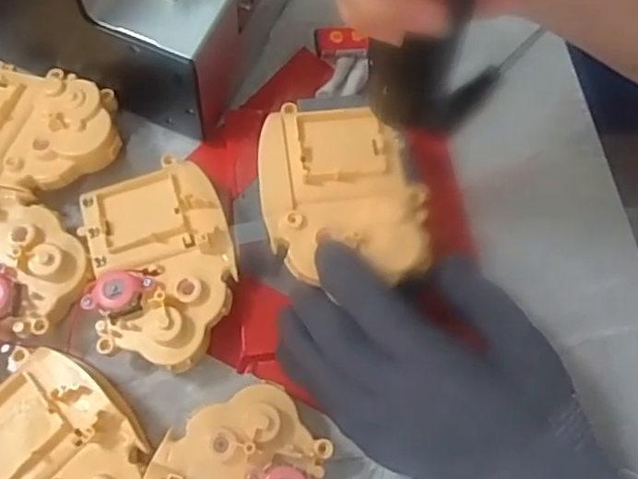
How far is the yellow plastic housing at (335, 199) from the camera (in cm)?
29.1
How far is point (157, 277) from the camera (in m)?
0.29
